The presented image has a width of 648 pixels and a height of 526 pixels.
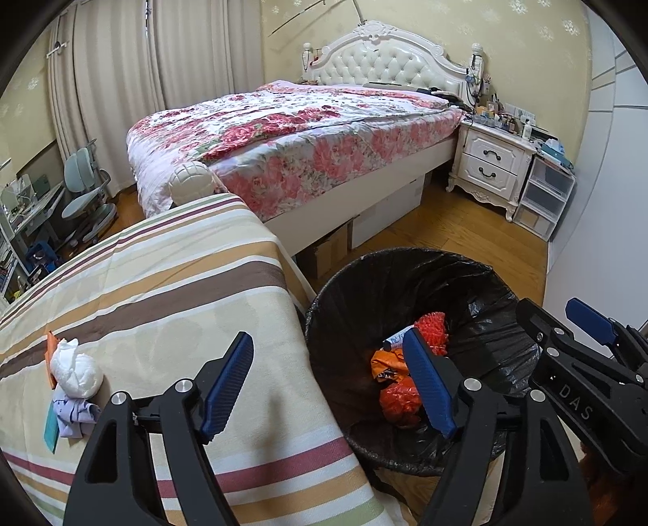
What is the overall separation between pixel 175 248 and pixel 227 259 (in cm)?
7.3

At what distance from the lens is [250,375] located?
5.39 inches

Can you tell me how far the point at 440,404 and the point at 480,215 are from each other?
1.693 m

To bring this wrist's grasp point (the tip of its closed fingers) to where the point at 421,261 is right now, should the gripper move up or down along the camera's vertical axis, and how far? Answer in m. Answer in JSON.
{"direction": "up", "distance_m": 0.049}

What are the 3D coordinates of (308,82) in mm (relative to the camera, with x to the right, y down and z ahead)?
(-196, -2007, 2057)

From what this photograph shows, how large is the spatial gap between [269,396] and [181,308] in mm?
103

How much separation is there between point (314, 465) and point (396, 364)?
0.693ft

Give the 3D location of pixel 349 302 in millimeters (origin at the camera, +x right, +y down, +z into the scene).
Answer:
(27, 37, 303)

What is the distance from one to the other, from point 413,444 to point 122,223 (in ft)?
7.581

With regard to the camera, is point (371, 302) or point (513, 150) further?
point (513, 150)

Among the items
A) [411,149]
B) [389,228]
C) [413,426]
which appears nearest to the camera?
[413,426]

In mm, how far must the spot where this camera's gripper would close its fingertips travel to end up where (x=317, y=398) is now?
39

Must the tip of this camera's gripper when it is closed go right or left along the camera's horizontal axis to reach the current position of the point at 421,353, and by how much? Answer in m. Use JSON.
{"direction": "right", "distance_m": 0.039}

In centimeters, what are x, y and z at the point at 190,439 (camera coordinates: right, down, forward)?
(-3.8, 4.6, 4.9)

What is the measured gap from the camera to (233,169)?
1.582 feet

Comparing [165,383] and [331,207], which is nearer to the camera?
[165,383]

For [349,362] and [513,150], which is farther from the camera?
[513,150]

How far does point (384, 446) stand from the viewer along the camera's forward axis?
0.579 feet

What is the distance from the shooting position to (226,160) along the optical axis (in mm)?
478

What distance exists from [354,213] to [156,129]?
47.13 inches

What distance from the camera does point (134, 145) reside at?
849mm

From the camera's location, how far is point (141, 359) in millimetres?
137

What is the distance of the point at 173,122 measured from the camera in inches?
43.45

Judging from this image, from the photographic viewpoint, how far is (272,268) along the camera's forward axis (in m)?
0.211

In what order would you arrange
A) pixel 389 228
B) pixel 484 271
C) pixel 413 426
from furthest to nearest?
pixel 389 228
pixel 484 271
pixel 413 426

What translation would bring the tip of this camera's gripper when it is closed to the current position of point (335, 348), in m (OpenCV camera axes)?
(0.009, 0.051, 0.139)

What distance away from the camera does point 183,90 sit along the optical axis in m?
1.745
